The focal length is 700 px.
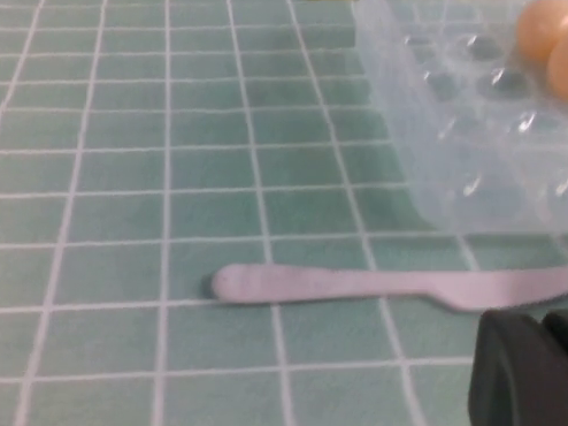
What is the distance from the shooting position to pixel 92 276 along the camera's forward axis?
299 mm

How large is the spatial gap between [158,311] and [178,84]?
0.196 metres

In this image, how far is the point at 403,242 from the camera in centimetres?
32.5

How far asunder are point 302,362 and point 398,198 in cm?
11.6

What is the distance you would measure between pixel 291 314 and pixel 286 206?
72 millimetres

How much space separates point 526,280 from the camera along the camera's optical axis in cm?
31.0

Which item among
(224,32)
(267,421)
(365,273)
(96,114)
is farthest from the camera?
(224,32)

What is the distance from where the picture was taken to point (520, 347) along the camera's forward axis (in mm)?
100

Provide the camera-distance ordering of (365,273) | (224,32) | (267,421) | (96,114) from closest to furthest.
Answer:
(267,421)
(365,273)
(96,114)
(224,32)

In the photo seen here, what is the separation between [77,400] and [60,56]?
285 millimetres

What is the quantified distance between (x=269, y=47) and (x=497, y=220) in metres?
0.222

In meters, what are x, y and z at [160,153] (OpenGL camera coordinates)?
(-0.067, 0.032, -0.377)

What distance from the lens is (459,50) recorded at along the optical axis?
1.570 feet

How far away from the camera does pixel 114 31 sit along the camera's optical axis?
498 mm

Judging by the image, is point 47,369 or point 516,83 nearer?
point 47,369

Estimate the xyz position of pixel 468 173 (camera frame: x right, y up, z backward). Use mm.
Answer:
(83, 18, -318)

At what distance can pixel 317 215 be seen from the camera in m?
0.338

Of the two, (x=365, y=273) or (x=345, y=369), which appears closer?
(x=345, y=369)

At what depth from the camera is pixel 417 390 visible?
25.9cm

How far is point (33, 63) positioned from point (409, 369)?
0.323 metres

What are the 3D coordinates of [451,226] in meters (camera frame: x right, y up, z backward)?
(0.079, -0.006, -0.332)

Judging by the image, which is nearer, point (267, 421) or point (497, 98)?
point (267, 421)

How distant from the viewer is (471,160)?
12.33 inches
